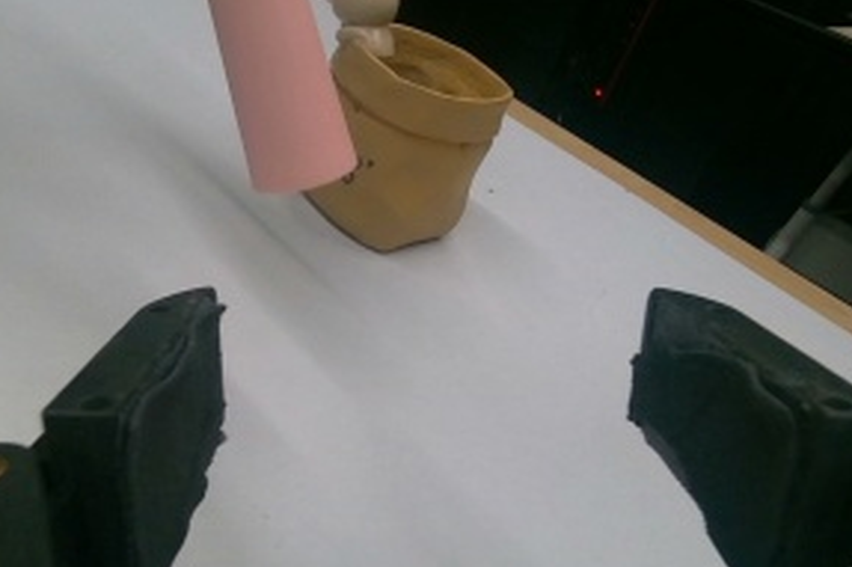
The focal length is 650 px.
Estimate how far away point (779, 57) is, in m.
1.452
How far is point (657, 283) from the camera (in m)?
0.344
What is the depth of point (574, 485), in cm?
21.5
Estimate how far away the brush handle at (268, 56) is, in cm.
18.0
